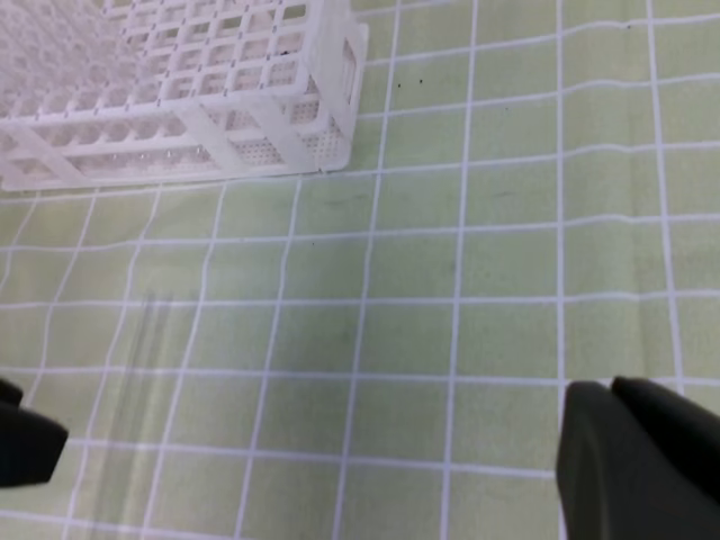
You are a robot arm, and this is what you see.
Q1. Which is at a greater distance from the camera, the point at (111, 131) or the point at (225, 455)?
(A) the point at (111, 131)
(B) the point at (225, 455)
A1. (A)

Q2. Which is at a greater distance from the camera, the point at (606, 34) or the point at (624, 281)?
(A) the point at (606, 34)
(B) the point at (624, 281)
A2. (A)

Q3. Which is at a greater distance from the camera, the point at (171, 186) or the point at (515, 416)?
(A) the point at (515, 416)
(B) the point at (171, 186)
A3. (B)

